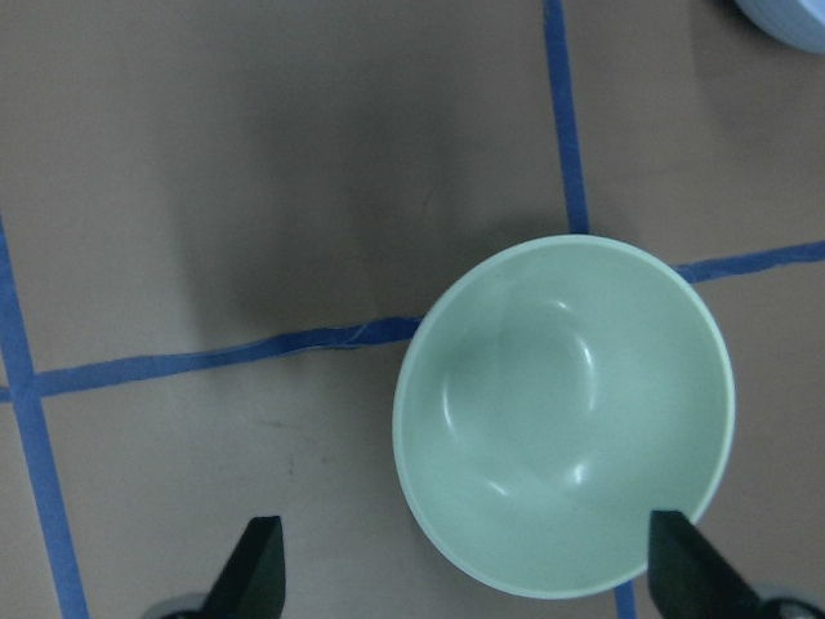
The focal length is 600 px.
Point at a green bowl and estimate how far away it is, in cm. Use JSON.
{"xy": [562, 412], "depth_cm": 25.3}
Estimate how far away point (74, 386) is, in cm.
22.0
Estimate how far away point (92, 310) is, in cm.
21.9
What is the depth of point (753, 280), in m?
0.27
